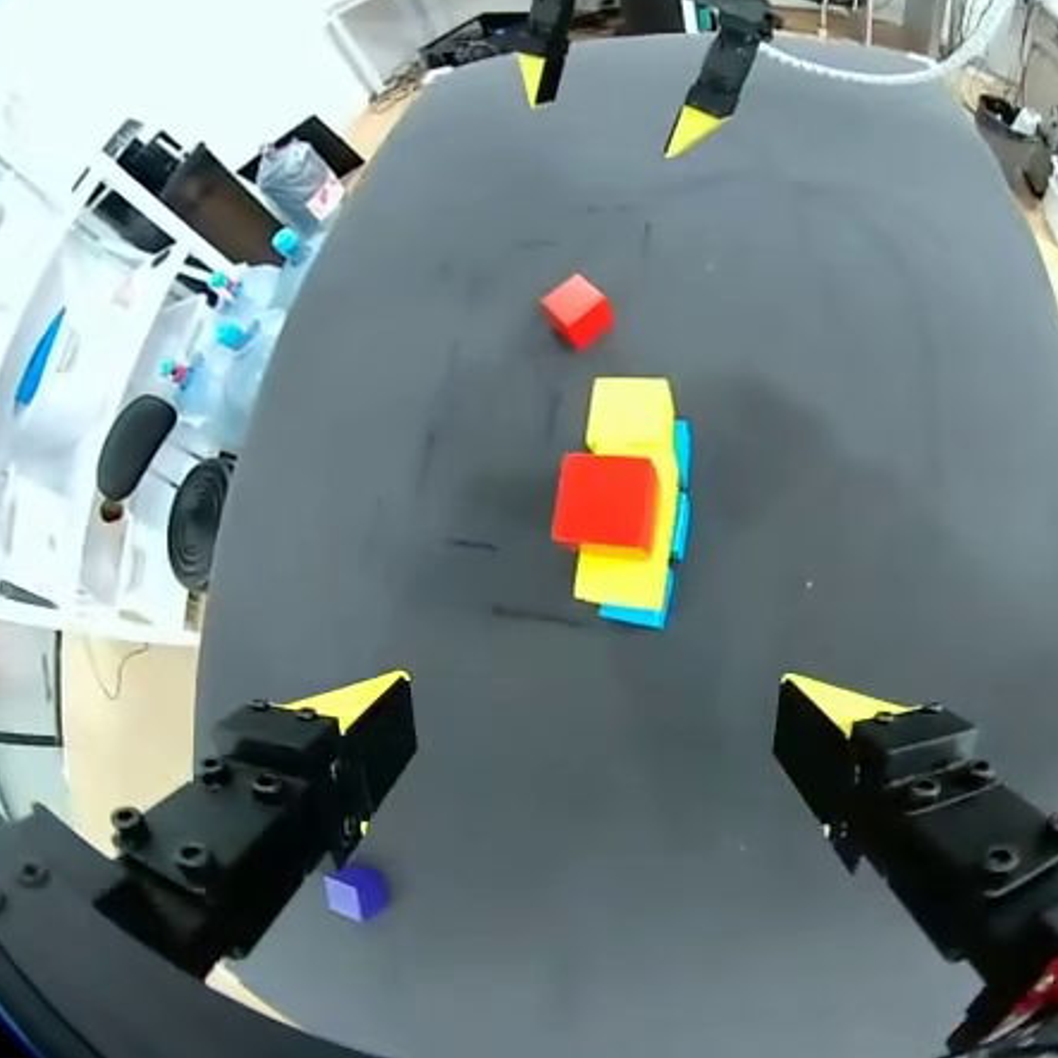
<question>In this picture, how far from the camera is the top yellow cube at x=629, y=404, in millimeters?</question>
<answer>About 201 millimeters</answer>
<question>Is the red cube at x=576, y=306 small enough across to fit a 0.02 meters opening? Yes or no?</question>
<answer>No</answer>
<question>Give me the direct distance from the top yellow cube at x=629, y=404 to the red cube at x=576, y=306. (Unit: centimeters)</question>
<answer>About 12.4 centimeters</answer>
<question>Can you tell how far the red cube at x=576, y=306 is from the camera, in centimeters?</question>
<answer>About 29.3 centimeters</answer>
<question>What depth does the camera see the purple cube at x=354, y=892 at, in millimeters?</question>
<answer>About 221 millimeters</answer>
